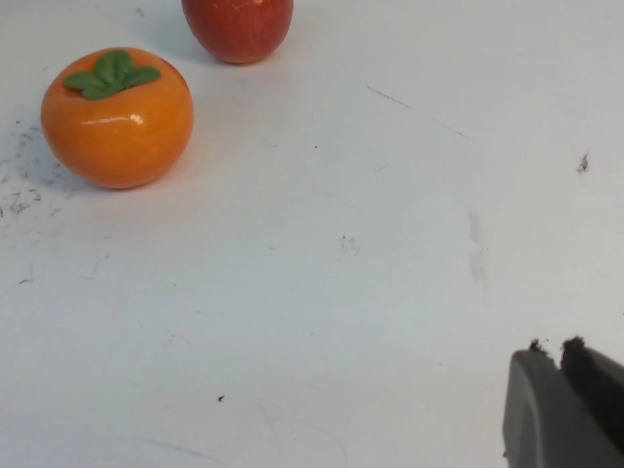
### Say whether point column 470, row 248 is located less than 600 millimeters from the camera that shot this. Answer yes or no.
Yes.

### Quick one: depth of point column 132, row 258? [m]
0.314 meters.

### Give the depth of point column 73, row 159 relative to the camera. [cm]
33.0 centimeters.

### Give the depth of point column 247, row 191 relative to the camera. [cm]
35.3 centimeters.

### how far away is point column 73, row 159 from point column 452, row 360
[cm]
22.2 centimeters.

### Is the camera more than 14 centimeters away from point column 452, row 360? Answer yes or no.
Yes.

